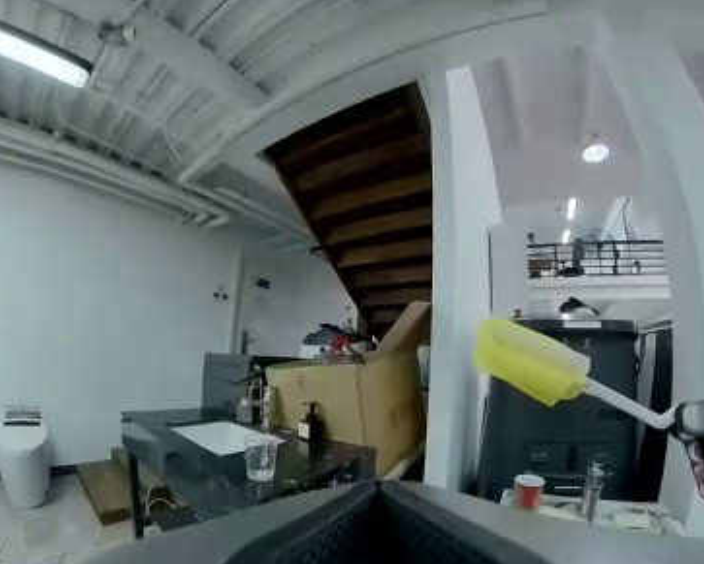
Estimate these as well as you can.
the cup near (x=258, y=460) camera distance: 2.0 ft
3D distance between point (x=338, y=243) and the cup near (x=258, y=460): 7.4 ft
point (x=189, y=192) camera distance: 8.7 ft
measured depth of point (x=338, y=243): 8.9 ft
direct distance point (x=346, y=206)–point (x=394, y=144): 2.1 ft
Euclidean point (x=189, y=192)–point (x=245, y=206): 1.8 ft
